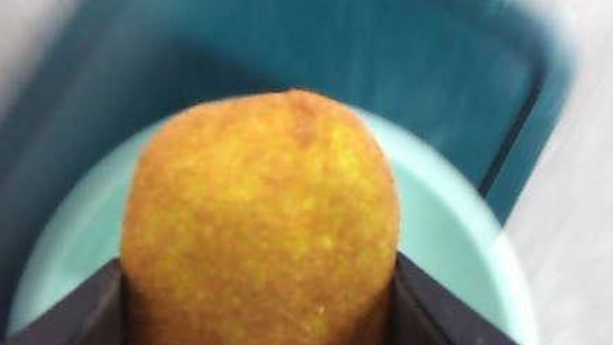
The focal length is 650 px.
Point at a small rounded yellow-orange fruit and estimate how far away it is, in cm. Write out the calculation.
Position in the image: (263, 217)
Edge pixels: (124, 275), (391, 275)
Size in the image = 391 - 124 = 267 px
True size ~ 4.7 cm
Depth = focal length * true size / size in the image = 650 * 4.7 / 267 = 11.4 cm
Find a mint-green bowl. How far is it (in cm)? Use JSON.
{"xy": [452, 235], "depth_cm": 17.1}
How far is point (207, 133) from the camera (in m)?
0.121
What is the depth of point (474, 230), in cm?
16.6
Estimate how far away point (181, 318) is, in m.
0.109
